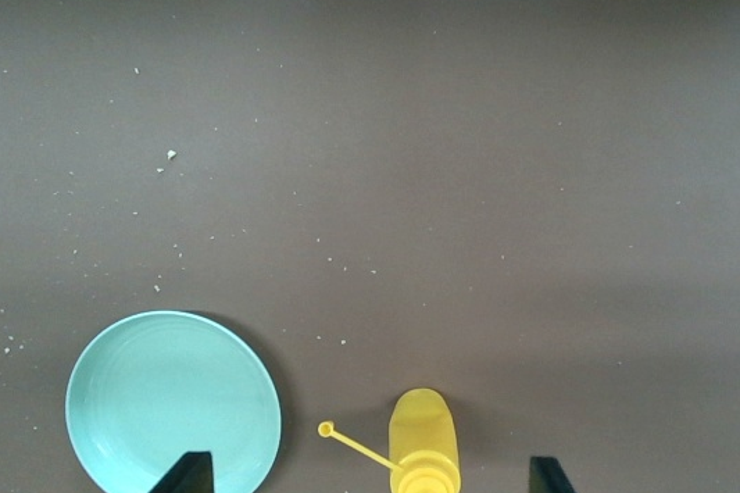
**Question:** Locate the empty mint green plate with one point. Not visible? Then just say not visible.
**Answer:** x=172, y=410

**Question:** gripper has to go right for the yellow squeeze bottle at x=424, y=456? Write 1 for yes and 0 for no. Not visible? Then just say not visible.
**Answer:** 1.

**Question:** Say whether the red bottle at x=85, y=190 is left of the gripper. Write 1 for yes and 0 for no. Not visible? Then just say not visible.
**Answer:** not visible

